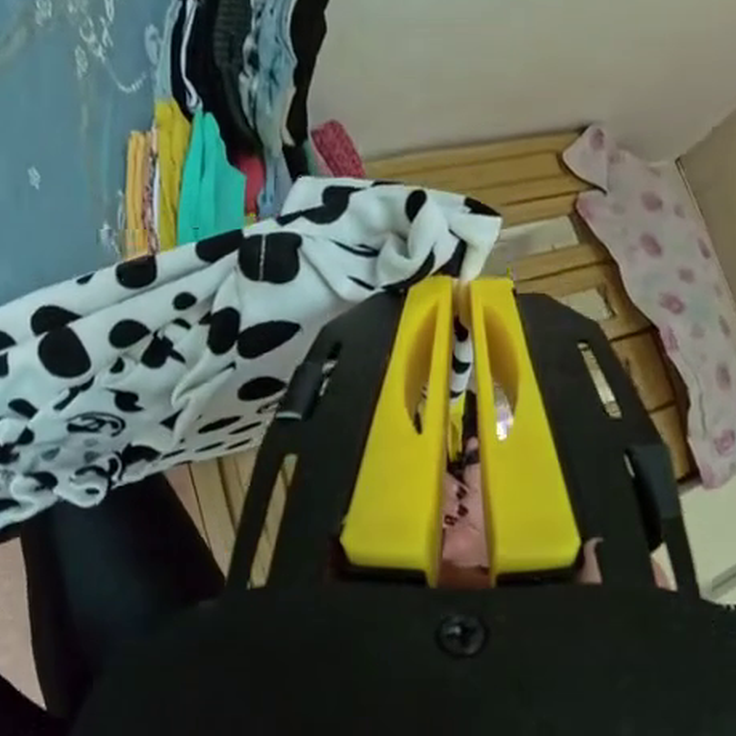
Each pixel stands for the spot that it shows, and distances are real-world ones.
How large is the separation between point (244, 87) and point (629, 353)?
223.2 cm

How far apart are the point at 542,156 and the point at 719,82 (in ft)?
4.493

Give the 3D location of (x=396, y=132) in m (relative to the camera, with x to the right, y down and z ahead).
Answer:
(0.120, -1.269, 2.216)

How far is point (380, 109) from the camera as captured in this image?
2000mm

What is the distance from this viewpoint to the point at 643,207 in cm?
221.7

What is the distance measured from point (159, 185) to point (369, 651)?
992 millimetres

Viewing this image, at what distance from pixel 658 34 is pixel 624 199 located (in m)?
0.998

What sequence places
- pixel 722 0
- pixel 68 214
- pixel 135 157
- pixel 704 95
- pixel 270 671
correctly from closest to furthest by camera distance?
pixel 270 671 → pixel 68 214 → pixel 135 157 → pixel 722 0 → pixel 704 95

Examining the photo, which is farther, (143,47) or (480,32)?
(480,32)

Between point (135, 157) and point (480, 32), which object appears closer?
point (135, 157)

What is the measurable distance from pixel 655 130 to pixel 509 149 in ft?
4.066

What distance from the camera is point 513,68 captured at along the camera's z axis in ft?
5.812

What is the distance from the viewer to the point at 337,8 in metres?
1.334

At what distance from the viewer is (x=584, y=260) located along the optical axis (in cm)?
229.7

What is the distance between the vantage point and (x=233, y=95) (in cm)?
105.6

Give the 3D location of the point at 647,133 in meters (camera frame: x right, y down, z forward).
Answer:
(1.951, -1.645, 2.467)

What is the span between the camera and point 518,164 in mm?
2336

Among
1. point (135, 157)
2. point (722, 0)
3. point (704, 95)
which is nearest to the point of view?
point (135, 157)

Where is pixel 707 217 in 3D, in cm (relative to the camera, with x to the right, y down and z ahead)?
(262.8, -111.9, 267.5)

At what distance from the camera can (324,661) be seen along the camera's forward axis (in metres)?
0.052

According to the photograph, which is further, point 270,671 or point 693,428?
point 693,428

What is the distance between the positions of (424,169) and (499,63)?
0.763 m

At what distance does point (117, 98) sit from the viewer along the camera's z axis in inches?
30.65
